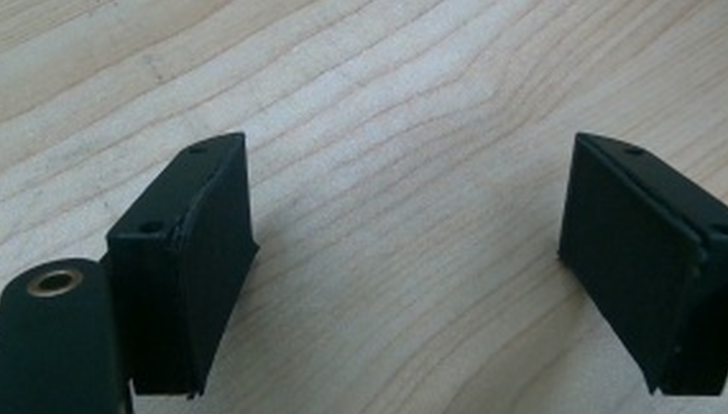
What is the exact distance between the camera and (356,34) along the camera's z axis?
5.14 inches

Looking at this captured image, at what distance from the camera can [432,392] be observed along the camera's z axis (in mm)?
99

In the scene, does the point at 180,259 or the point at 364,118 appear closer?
the point at 180,259

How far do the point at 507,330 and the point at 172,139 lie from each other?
3.08 inches

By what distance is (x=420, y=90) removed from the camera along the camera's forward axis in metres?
0.124

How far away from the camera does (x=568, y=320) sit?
0.104 metres

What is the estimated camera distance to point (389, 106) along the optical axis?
0.122 m

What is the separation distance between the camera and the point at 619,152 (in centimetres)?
8.6

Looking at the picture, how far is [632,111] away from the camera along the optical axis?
0.122m

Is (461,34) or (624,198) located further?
(461,34)

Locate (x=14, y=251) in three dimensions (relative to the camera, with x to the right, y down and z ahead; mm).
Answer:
(-68, 9, 108)

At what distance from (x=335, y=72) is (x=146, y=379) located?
3.09 inches

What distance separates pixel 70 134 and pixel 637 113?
125 mm

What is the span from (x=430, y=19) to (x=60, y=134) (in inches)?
3.48

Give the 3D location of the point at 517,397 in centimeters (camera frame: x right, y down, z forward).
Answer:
(2.7, 3.3, 9.9)

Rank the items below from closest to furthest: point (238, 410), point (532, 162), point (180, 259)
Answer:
point (180, 259) < point (238, 410) < point (532, 162)

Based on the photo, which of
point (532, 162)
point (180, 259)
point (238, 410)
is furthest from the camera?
point (532, 162)

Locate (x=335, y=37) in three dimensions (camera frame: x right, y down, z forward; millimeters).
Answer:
(-7, -41, 130)

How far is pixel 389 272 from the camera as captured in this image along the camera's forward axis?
10.7cm

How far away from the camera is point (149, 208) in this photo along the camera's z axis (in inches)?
2.77

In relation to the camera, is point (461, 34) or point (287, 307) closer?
point (287, 307)

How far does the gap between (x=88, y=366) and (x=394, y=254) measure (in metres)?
0.064

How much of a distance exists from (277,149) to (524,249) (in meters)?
0.055
